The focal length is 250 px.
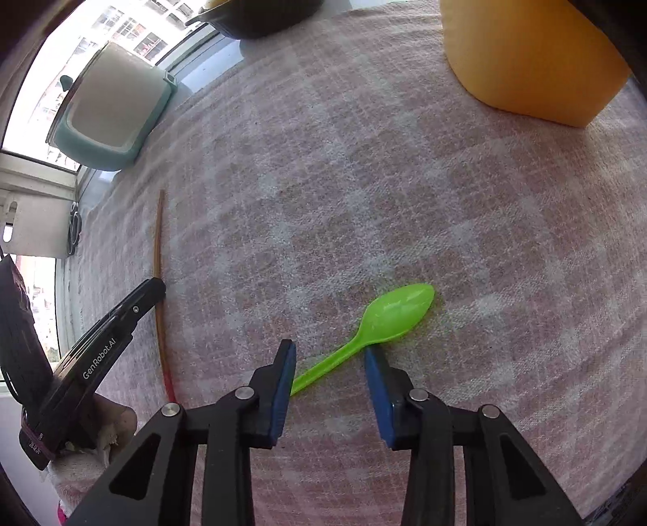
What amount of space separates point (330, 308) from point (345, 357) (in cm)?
2.7

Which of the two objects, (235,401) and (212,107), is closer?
(235,401)

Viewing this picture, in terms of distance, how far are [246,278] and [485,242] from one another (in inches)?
5.51

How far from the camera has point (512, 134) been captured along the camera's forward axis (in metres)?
0.102

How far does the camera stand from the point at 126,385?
0.671ft

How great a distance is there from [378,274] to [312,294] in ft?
0.123

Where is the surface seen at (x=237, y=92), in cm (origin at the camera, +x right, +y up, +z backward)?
(-8.3, 17.8, -17.3)

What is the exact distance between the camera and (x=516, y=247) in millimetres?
102

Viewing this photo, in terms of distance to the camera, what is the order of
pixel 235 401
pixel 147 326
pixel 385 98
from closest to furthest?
pixel 235 401 < pixel 385 98 < pixel 147 326

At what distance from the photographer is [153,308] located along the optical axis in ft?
0.607

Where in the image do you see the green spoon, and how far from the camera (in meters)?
[375, 323], 0.113 meters

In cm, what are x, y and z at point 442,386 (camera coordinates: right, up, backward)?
(6.1, -5.4, -11.1)

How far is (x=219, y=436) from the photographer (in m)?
0.055

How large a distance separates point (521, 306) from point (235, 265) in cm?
17.2

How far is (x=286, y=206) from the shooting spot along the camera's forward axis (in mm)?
146

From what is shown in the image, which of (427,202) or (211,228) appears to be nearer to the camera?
(427,202)

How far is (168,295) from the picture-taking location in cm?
17.8

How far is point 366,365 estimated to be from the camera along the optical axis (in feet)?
0.371
